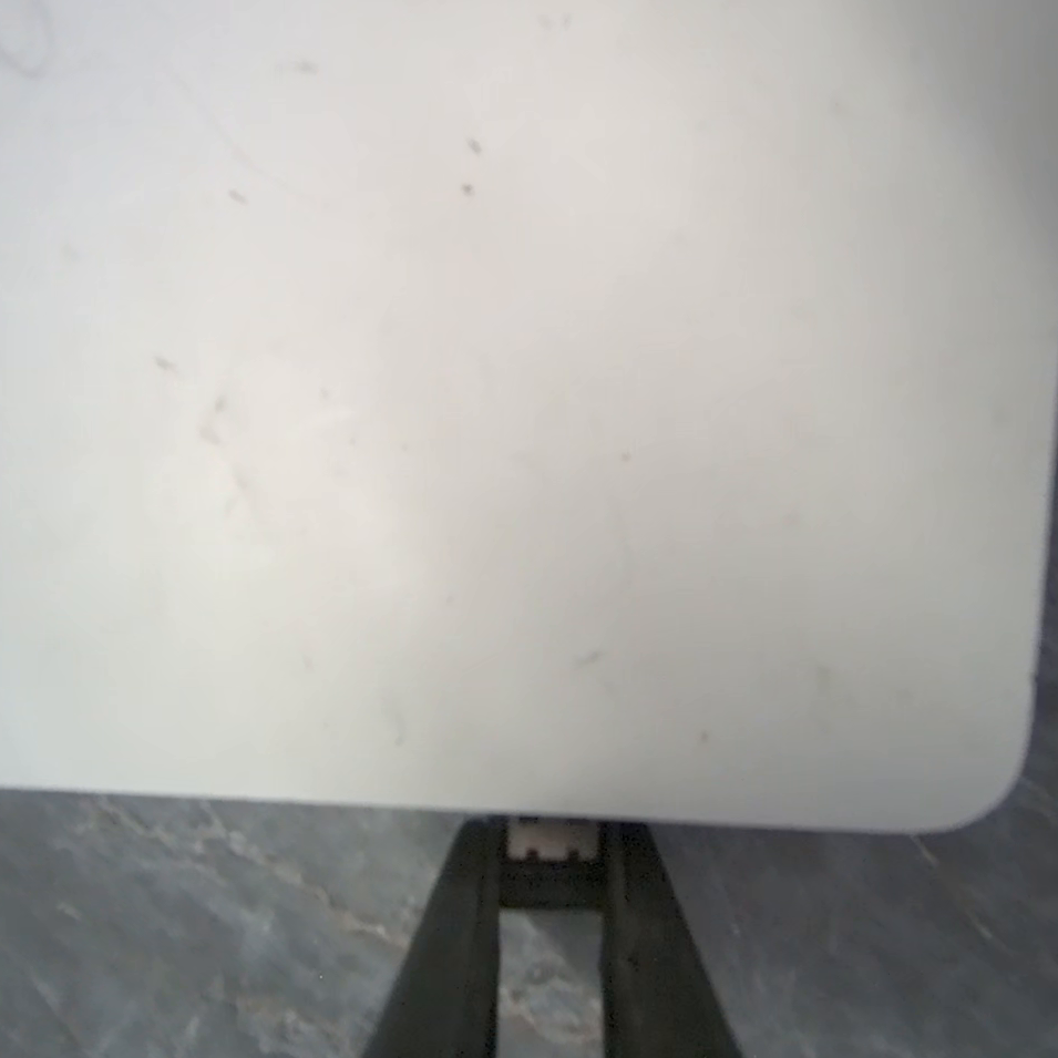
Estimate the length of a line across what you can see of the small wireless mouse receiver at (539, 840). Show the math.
Real span ≈ 1.1 cm
Edges: (506, 839), (598, 842)
Apparent span = sqrt((598 - 506)^2 + (842 - 839)^2) = 92 px
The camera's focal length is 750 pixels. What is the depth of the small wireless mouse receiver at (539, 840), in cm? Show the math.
Depth = focal length * real span / apparent span = 750 * 1.1 / 92 = 9.0 cm
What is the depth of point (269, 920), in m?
0.10
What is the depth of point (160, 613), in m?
0.09
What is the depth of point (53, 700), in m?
0.09
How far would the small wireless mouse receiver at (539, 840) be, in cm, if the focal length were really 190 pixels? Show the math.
Depth = focal length * real span / apparent span = 190 * 1.1 / 92 = 2.3 cm
